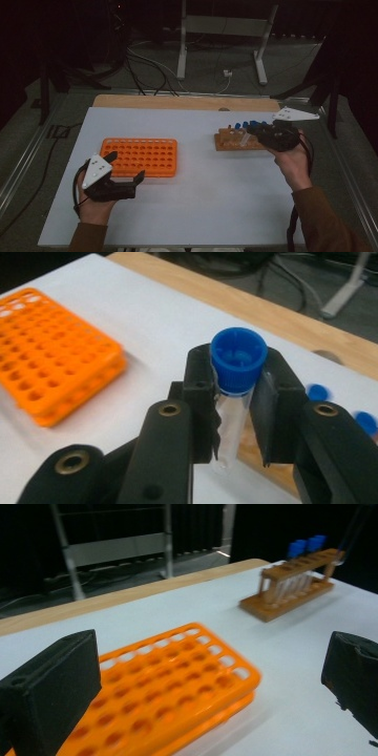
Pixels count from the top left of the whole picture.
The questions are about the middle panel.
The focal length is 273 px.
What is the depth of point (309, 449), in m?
0.07
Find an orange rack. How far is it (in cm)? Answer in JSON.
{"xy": [34, 354], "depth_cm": 33.4}
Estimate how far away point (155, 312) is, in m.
0.46
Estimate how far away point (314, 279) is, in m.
1.69
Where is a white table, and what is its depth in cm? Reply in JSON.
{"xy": [147, 321], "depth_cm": 44.9}
